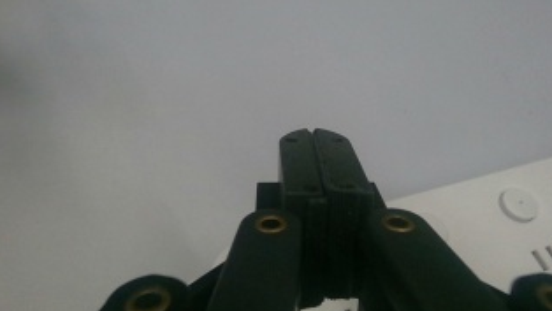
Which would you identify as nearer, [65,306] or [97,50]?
[65,306]

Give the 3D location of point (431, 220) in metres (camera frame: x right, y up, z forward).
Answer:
(0.064, -0.027, 0.159)

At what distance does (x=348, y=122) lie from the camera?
228 millimetres

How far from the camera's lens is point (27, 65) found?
9.72 inches

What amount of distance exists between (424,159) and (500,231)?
0.214 ft

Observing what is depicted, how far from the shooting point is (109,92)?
9.30 inches

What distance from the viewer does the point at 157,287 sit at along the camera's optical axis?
0.059 metres

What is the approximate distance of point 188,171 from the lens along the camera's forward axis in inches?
8.13

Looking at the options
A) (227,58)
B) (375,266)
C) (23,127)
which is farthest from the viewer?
(227,58)

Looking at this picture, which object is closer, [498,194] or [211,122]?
[498,194]

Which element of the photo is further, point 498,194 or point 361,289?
point 498,194

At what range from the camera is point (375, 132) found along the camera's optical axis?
0.224 meters

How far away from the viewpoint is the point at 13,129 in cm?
21.8

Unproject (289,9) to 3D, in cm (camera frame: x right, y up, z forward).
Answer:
(1.0, 11.2, 28.8)

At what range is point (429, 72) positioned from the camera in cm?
25.3

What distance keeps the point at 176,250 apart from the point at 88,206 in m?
0.053

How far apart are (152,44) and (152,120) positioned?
0.068m

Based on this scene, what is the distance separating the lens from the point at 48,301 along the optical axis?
16.8 centimetres

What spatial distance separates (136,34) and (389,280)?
260mm

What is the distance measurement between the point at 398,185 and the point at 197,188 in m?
0.106

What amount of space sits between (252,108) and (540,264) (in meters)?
0.159

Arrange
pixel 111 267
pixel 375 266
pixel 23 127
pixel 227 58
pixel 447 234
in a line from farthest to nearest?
pixel 227 58 → pixel 23 127 → pixel 111 267 → pixel 447 234 → pixel 375 266

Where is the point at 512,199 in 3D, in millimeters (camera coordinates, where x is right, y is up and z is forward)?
(100, -18, 164)
